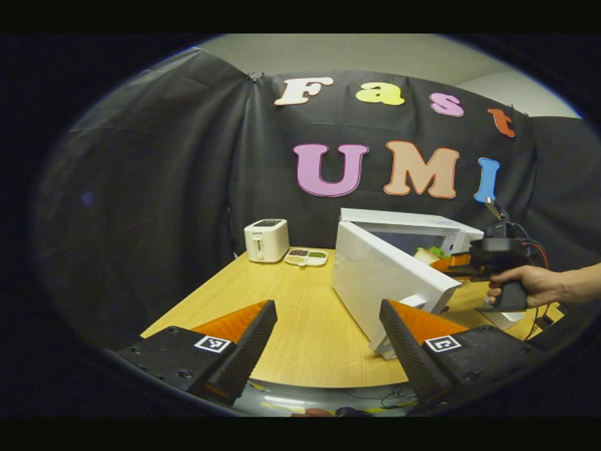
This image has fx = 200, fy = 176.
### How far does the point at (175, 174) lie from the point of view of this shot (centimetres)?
60 centimetres.

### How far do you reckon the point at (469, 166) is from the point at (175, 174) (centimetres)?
122 centimetres.

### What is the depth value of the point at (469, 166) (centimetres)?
63 centimetres.

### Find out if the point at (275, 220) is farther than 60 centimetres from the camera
Yes.

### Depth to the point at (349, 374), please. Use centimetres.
24 centimetres.

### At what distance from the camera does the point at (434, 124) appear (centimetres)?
63 centimetres.

